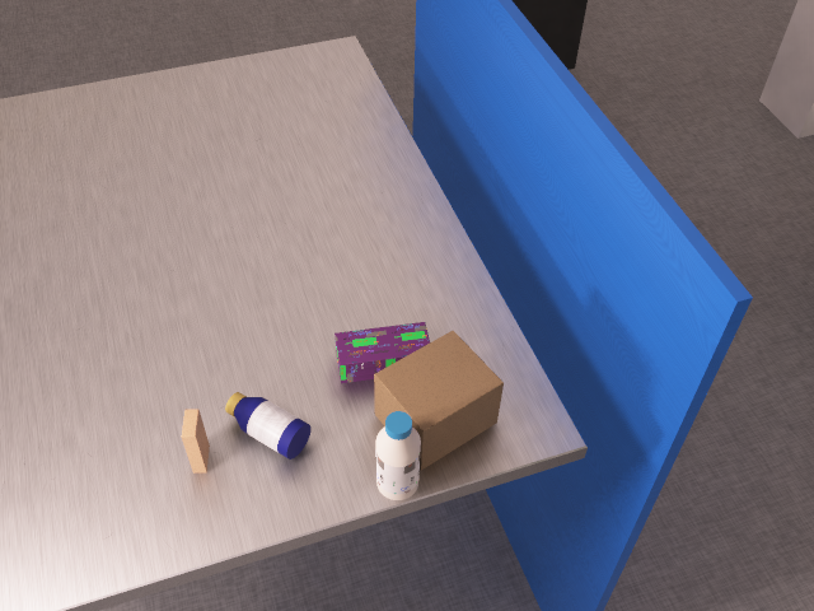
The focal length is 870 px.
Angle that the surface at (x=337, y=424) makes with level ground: 0 deg
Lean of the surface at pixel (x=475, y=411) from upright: 0 deg
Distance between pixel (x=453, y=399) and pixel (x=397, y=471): 112 millimeters
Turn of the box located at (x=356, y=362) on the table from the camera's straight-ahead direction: 79 deg
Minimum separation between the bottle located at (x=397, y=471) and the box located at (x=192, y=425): 210 millimeters
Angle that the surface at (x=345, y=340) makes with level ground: 0 deg
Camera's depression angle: 49 deg
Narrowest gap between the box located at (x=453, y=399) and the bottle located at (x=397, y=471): 6 millimeters
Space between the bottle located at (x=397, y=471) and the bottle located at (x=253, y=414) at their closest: 99 millimeters
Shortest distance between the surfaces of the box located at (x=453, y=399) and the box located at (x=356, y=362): 13 millimeters
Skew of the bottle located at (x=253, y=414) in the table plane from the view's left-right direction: 33 deg
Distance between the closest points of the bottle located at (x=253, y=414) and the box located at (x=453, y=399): 87 millimeters
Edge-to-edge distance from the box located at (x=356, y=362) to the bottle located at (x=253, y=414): 89 millimeters
